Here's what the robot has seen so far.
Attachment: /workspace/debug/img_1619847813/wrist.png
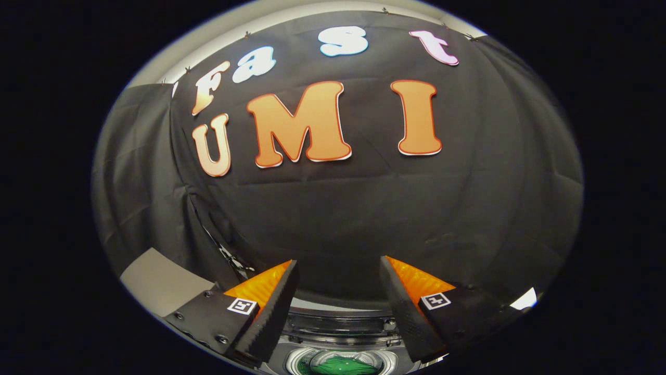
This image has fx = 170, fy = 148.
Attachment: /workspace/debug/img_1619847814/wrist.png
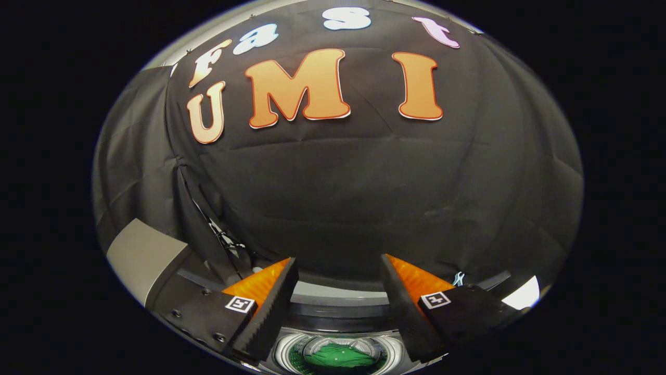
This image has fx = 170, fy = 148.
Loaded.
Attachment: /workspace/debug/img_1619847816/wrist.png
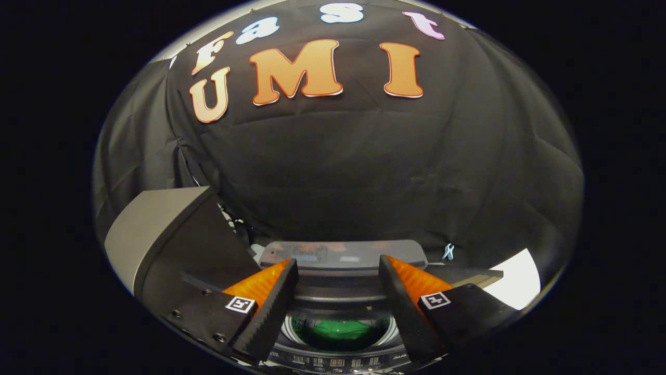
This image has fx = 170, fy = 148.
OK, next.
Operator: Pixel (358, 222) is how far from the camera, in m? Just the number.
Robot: 0.964
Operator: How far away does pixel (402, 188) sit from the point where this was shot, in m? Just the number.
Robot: 0.790
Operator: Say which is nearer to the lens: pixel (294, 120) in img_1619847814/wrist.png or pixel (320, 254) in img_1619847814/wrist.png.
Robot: pixel (294, 120) in img_1619847814/wrist.png
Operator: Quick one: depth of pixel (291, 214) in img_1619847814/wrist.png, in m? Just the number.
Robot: 0.776
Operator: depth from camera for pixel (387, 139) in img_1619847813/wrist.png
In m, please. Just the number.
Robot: 0.521
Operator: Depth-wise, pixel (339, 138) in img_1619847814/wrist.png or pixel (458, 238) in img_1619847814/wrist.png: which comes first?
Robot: pixel (339, 138) in img_1619847814/wrist.png
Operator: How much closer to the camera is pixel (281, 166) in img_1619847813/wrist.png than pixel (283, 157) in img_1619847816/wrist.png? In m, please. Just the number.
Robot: 0.132
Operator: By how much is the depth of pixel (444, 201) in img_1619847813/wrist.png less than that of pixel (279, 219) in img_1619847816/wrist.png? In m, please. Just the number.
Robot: 0.503
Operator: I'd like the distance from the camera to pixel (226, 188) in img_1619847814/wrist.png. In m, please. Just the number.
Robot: 0.808
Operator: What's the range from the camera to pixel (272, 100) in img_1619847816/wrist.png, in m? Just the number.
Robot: 0.568
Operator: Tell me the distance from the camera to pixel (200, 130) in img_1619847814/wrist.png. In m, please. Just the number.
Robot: 0.603
